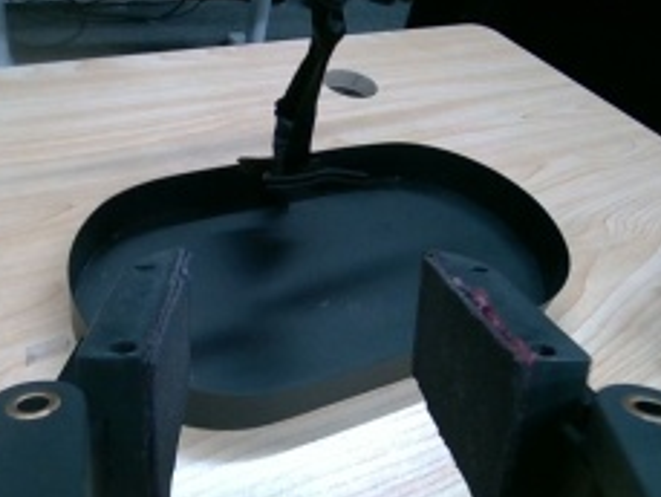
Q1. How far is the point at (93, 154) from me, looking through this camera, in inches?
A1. 15.8 inches

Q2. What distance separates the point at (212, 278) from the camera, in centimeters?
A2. 34.1 centimeters

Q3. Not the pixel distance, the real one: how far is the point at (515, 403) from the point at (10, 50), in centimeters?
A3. 190.2 centimeters

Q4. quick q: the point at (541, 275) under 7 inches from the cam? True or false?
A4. false

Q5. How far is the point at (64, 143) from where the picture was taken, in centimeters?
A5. 40.2 centimeters

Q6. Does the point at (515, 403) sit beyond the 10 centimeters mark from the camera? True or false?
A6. false

